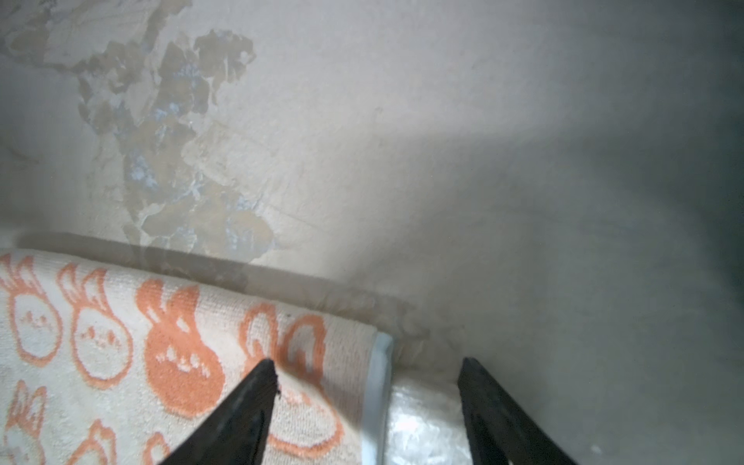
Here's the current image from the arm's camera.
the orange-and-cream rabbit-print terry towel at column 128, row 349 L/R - Left
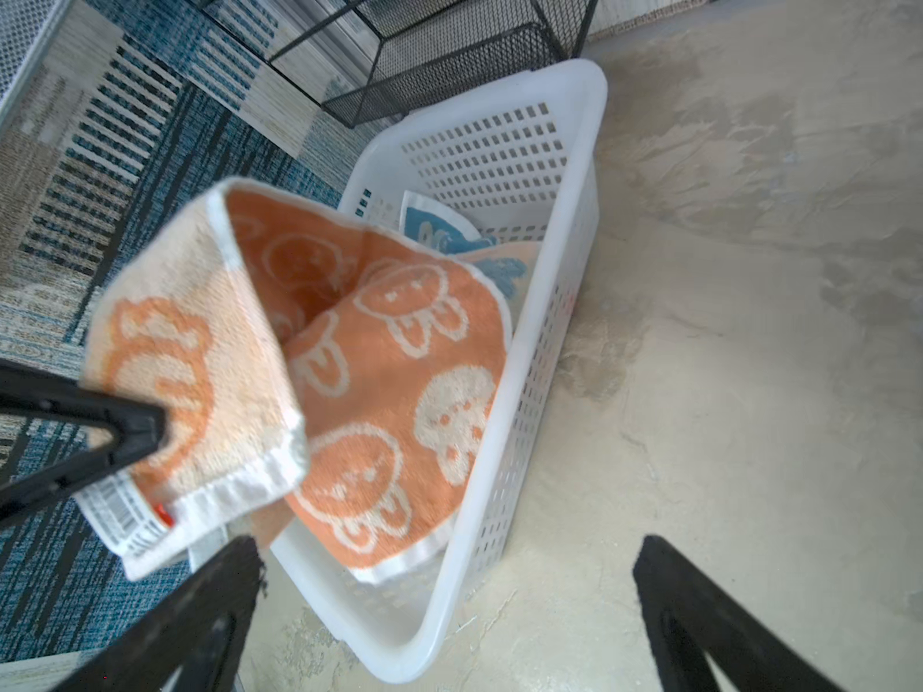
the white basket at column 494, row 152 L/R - Right
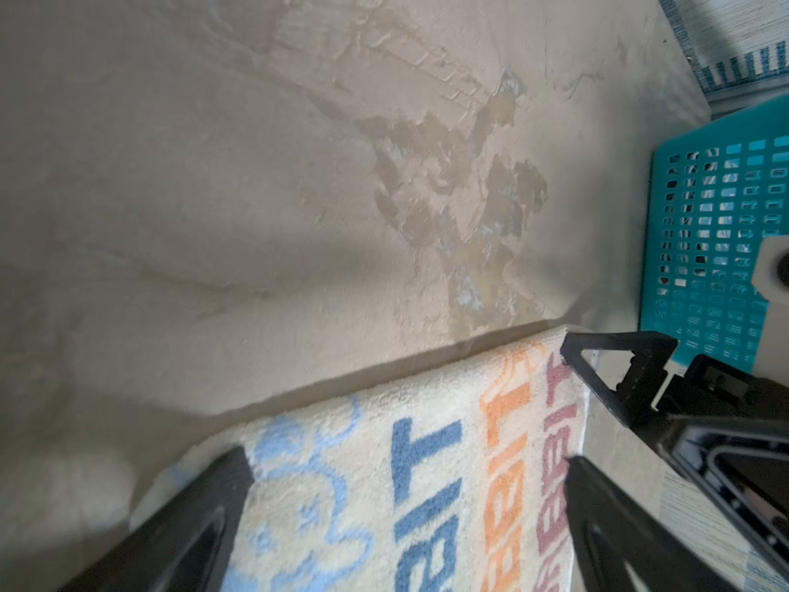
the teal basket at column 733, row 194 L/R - Right
